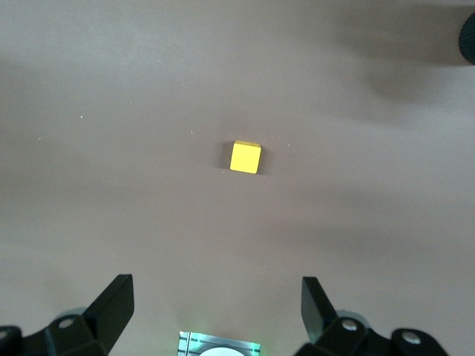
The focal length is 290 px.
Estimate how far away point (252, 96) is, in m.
0.544
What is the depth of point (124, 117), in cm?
56.3
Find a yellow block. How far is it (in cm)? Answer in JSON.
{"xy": [246, 152], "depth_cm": 52.2}
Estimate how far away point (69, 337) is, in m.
0.099
